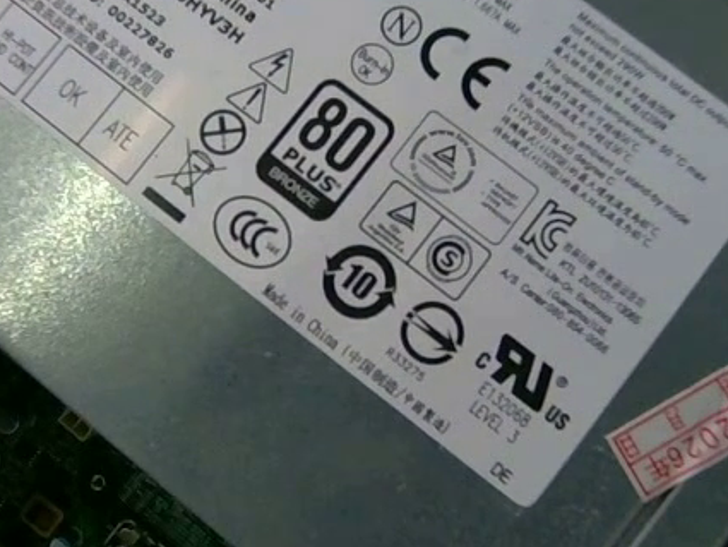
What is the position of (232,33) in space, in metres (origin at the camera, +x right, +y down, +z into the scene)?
(-0.013, -0.024, 0.066)

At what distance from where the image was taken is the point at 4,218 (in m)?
0.064

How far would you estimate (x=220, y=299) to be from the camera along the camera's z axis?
0.064 metres

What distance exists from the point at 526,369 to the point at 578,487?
12mm

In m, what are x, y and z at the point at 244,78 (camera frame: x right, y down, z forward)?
(-0.012, -0.019, 0.066)

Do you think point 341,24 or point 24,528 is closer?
point 341,24

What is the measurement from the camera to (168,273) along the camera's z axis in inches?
2.52

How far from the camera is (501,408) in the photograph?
0.065 meters

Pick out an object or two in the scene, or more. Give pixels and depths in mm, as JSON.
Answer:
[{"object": "grey labelled power-supply box", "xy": [276, 403], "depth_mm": 64}]

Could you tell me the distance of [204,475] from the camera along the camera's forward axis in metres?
0.063

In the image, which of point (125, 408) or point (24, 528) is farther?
point (24, 528)

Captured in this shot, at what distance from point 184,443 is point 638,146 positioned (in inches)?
2.06

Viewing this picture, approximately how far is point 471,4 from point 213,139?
0.095 ft

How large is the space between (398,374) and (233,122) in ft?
0.095

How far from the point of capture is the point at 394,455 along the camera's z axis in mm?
64

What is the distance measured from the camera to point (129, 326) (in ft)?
0.209

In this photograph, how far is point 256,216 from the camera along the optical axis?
65 millimetres
